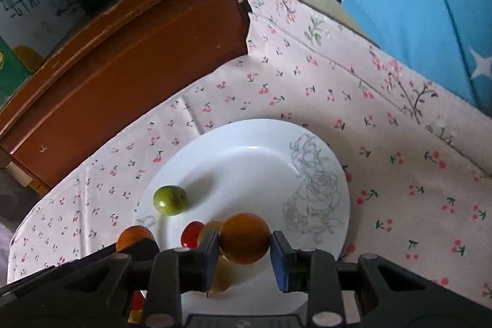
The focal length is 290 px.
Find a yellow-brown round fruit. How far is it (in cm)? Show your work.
Location: (245, 233)
Endpoints: (244, 213), (244, 264)
Apparent size = 264 - 213 = 51 px
Physical size ≈ 2.6 cm
Depth = focal length * physical size / apparent size = 290 * 2.6 / 51 = 14.8 cm
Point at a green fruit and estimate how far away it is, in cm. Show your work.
Location: (169, 198)
Endpoints: (170, 185), (170, 215)
Apparent size = 215 - 185 = 30 px
Physical size ≈ 2.8 cm
Depth = focal length * physical size / apparent size = 290 * 2.8 / 30 = 27.1 cm
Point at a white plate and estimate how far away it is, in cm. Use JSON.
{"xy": [269, 169], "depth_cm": 25.7}
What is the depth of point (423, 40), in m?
0.123
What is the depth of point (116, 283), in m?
0.068
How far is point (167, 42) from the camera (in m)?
0.343
